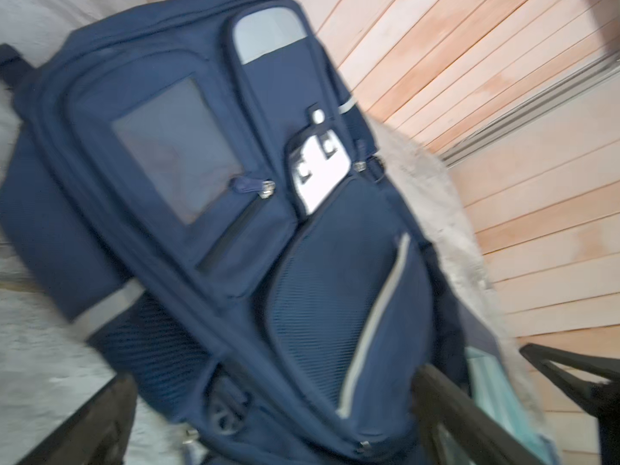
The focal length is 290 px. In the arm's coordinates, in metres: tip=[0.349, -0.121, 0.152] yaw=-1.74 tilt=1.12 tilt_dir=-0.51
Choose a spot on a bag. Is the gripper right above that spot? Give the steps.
Bag: at (203, 214)
Spot straight below the gripper: (177, 393)
Error right in the image ~ -0.006 m (measured parallel to the ground, though from here the point appears right of the landing spot)
Error up in the image ~ 0.095 m
Image right, in the arm's axes = (cos(yaw), sin(yaw)) = (cos(-1.74), sin(-1.74)) = (-0.168, -0.986)
Image up, in the arm's axes = (-sin(yaw), cos(yaw)) = (0.986, -0.168)
Move = error right * image right + error up * image up = -0.006 * (-0.168, -0.986) + 0.095 * (0.986, -0.168) = (0.095, -0.010) m
Goal = tip + move = (0.349, -0.121) + (0.095, -0.010) = (0.444, -0.131) m
Distance to move = sqrt(0.095**2 + (-0.010)**2) = 0.096 m
Lined up (within 0.02 m)? 0.096 >= 0.02, so no
